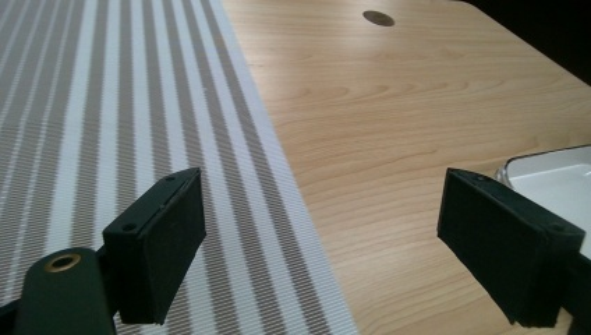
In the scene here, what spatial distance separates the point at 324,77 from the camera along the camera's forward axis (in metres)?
0.317

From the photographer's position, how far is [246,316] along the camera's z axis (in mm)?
158

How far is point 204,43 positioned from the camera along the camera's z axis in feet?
1.038

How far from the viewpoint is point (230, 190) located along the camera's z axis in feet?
0.676

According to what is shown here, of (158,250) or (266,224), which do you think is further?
(266,224)

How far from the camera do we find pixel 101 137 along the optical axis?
21.4 centimetres

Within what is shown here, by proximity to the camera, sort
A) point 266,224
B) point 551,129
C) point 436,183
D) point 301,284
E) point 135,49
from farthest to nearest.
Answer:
point 551,129 > point 135,49 > point 436,183 > point 266,224 > point 301,284

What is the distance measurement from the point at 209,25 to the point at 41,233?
0.269 meters

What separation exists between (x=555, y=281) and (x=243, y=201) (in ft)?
0.541

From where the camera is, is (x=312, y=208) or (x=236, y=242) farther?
(x=312, y=208)

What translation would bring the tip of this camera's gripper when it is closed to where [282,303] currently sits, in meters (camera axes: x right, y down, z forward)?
(-0.017, 0.067, 0.052)

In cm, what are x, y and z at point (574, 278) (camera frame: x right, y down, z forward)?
(5.9, 2.3, 6.4)

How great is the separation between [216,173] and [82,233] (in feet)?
0.278

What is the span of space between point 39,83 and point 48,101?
0.080 ft

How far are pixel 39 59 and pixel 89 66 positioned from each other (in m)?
0.039

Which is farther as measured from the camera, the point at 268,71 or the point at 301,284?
the point at 268,71

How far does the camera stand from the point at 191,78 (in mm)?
276

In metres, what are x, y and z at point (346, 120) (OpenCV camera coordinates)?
(0.047, -0.043, 0.278)

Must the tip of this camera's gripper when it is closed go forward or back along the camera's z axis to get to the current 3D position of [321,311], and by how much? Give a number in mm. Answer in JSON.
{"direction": "forward", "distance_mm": 53}

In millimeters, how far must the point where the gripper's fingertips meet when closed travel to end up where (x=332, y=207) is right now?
103

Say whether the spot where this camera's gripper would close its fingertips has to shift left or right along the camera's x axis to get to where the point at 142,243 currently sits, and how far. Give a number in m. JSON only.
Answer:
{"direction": "left", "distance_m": 0.042}

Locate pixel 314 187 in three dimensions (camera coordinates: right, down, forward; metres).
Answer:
(0.014, 0.015, 0.222)

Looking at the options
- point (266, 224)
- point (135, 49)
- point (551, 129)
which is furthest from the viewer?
point (551, 129)

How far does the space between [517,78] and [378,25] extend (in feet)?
0.656

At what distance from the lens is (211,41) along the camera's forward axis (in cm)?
32.2

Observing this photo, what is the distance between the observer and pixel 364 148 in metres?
0.259

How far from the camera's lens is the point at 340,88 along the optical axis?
0.309 m
